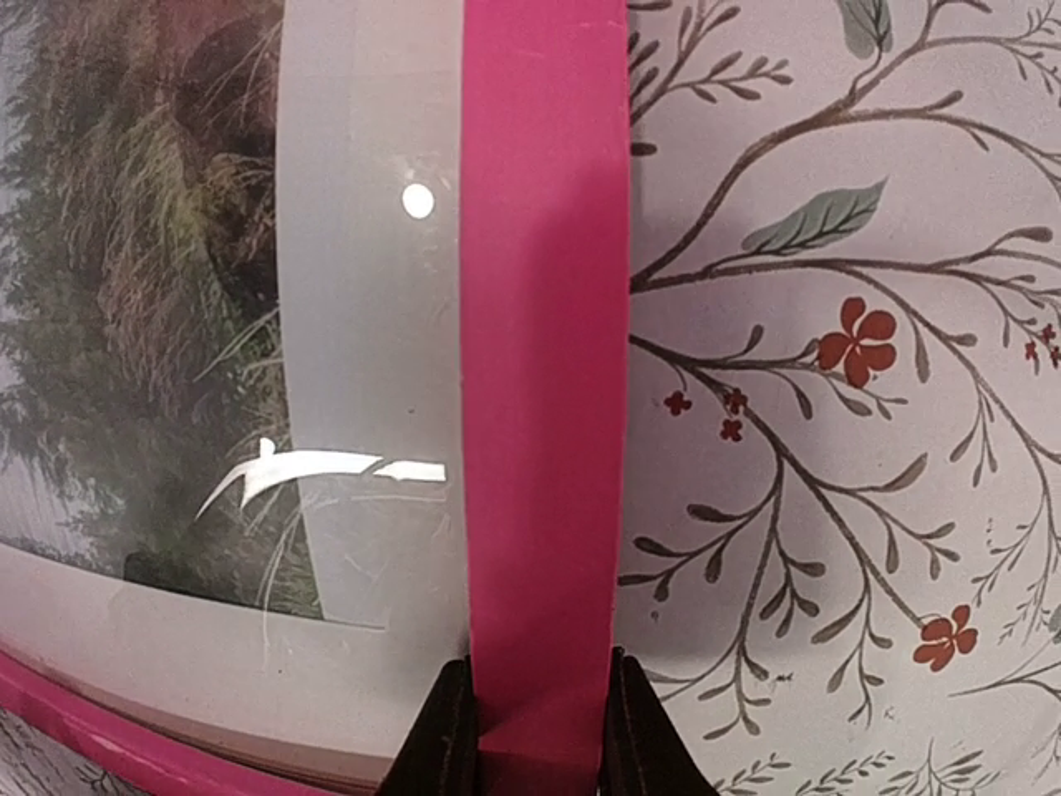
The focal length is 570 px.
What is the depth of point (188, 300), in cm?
8.8
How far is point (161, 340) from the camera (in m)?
0.090
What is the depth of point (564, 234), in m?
0.071
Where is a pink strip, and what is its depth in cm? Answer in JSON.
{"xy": [547, 123], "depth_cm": 6.9}
